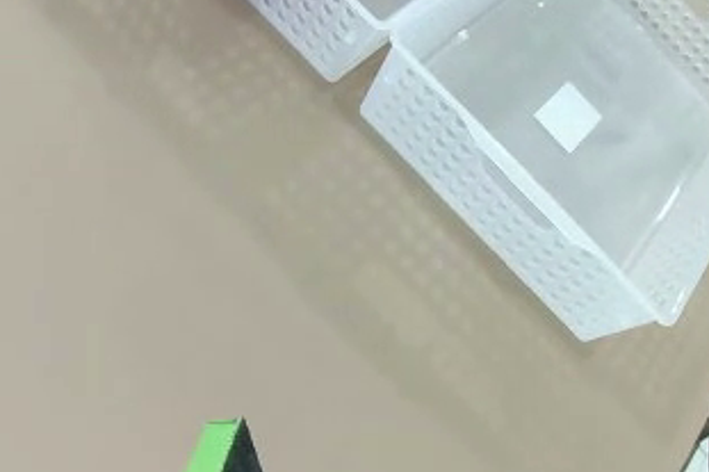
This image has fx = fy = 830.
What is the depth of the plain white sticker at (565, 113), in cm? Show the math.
Actual size ≈ 3.7 cm
Edge pixels: (549, 98), (588, 136)
Apparent size = √((588 − 549)² + (136 − 98)²) = 54 px
Distance from the camera = focal length × actual size ÷ apparent size = 830 × 3.7 ÷ 54 = 56.9 cm
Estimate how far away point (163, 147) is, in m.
0.418
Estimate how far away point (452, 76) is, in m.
0.521
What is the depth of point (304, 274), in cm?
42.2
